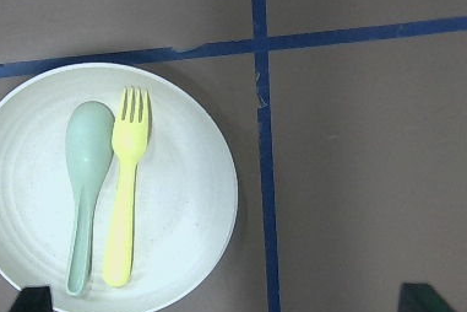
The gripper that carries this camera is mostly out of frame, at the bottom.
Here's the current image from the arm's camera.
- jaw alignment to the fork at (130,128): left by 55 millimeters, then up by 8 millimeters
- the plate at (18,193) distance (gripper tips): 322 millimeters
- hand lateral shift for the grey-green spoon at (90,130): left by 85 millimeters
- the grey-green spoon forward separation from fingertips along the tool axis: 263 millimeters
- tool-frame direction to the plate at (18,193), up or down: down
